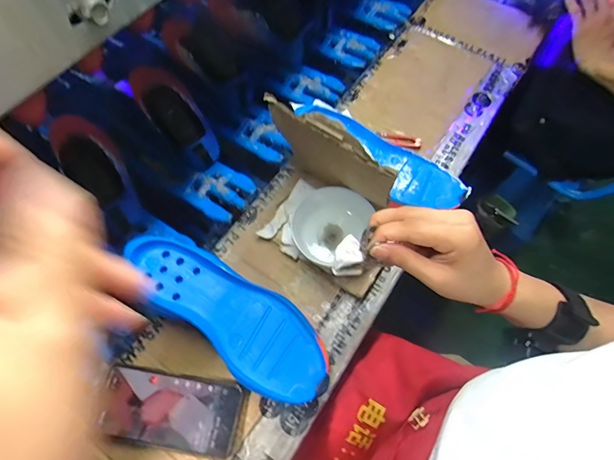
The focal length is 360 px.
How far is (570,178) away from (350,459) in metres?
0.781

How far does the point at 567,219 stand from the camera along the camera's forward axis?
127.6 centimetres

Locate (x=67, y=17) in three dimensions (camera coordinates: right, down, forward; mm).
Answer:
(-151, -134, 226)

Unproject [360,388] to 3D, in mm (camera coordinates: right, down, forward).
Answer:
(70, 209, 472)

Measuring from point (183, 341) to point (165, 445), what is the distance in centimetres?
11.4

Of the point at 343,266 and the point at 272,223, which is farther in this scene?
the point at 272,223

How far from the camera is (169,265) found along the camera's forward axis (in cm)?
42.0

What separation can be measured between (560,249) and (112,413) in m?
1.407

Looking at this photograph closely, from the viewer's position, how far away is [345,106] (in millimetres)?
628

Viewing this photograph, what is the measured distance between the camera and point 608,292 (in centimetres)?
124.5

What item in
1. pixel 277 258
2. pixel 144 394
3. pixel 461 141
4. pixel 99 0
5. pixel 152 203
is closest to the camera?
pixel 99 0

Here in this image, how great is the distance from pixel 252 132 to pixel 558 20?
608 mm

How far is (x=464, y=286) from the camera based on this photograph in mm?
303

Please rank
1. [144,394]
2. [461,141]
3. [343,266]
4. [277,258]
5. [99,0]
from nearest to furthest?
[99,0] → [343,266] → [144,394] → [277,258] → [461,141]

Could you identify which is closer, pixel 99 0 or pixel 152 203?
pixel 99 0

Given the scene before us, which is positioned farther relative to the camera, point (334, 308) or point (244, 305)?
point (334, 308)

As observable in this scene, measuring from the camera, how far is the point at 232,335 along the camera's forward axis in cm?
40.6

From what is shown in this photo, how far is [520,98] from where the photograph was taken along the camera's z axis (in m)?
0.703

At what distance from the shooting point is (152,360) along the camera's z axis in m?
0.443

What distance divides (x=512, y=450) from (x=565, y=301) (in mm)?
162

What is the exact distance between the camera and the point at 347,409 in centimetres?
47.1

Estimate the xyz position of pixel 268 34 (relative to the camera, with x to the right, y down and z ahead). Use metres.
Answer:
(-0.075, -0.381, 0.698)

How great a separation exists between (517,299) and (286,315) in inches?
9.56
